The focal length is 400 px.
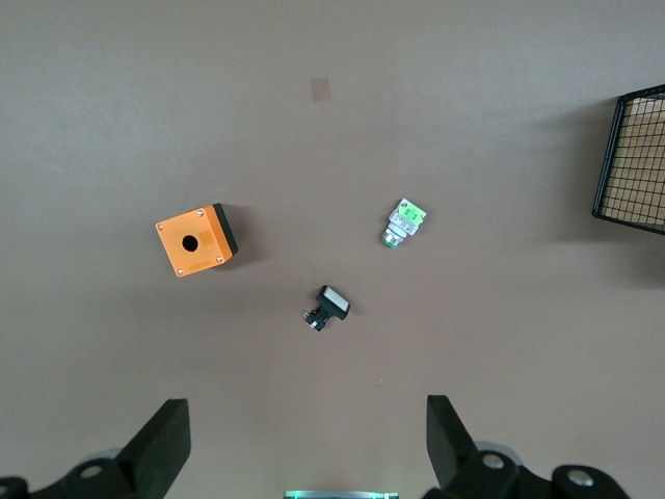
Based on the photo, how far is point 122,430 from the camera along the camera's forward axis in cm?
67.4

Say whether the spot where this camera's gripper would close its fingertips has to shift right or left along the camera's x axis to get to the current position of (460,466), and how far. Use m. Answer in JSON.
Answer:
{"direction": "right", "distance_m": 0.045}

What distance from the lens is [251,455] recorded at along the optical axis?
0.672 metres

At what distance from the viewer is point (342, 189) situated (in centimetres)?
55.6

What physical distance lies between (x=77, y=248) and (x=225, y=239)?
0.244 m

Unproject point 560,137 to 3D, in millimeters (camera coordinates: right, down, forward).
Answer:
(295, -153, 524)

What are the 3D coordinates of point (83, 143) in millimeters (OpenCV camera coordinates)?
(-355, -155, 561)

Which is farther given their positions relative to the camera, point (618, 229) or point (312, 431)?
point (312, 431)

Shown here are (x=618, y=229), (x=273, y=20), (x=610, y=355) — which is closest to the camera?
(x=273, y=20)

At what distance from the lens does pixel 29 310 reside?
24.76 inches

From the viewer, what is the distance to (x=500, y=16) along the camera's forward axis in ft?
1.623

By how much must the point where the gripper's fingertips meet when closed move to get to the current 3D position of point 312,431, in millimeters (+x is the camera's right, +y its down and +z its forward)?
(-28, 227, 489)

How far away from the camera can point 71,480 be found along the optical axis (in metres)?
0.100

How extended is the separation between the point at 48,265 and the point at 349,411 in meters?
0.517

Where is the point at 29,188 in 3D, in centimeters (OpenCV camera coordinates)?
(-44.6, -9.5, 58.1)

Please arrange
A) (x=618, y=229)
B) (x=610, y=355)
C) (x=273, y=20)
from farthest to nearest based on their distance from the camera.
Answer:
(x=610, y=355), (x=618, y=229), (x=273, y=20)

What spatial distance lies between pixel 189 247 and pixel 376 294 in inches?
10.55

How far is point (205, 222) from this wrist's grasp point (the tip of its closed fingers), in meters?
0.398

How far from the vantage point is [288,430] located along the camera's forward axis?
65.6 cm

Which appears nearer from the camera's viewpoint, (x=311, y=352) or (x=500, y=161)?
(x=500, y=161)

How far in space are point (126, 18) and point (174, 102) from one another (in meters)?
0.117

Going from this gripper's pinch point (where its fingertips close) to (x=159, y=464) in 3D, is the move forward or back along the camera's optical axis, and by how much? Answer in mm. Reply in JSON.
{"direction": "back", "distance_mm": 40}

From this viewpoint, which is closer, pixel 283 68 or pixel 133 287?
pixel 283 68

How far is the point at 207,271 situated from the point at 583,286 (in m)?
0.545

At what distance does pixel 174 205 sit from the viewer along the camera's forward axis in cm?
57.5

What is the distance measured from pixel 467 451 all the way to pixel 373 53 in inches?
19.96

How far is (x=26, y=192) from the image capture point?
1.911 ft
